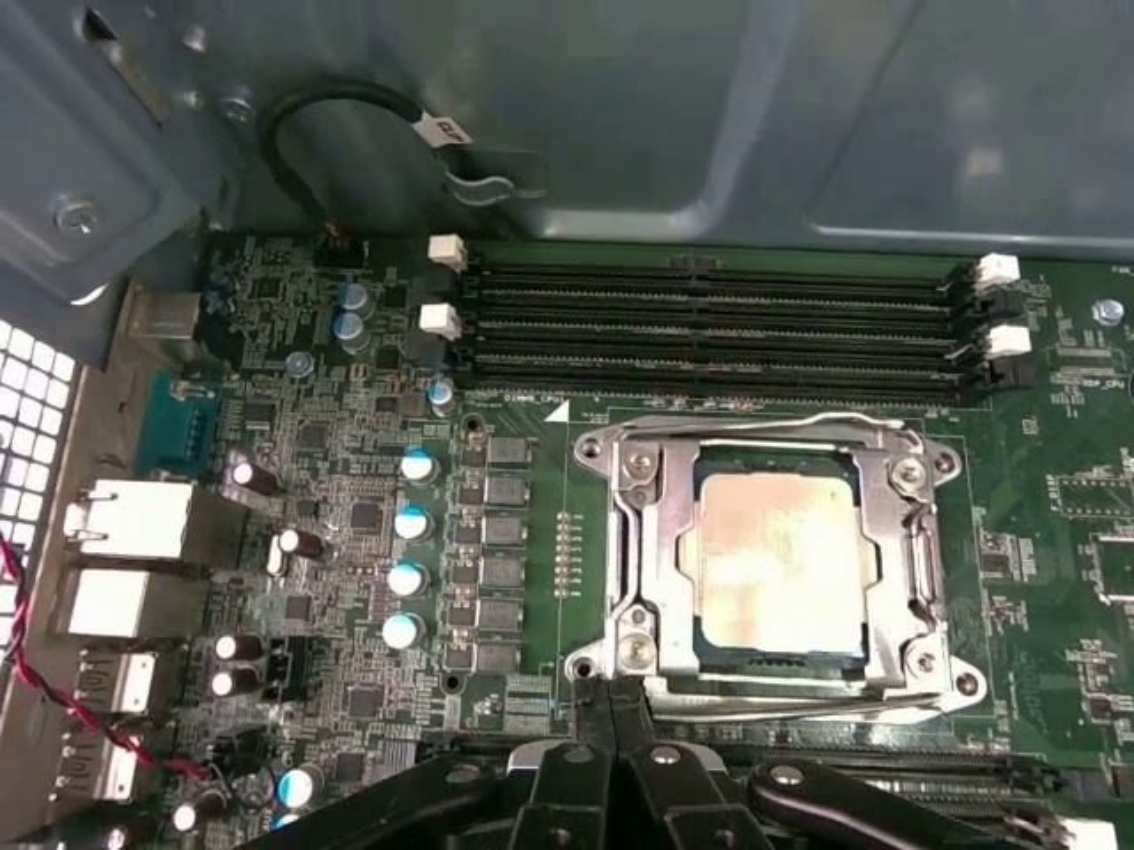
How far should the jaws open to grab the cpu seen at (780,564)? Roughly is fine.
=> 2 inches or so.
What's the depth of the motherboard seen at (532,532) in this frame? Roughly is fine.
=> About 7 inches from the camera.
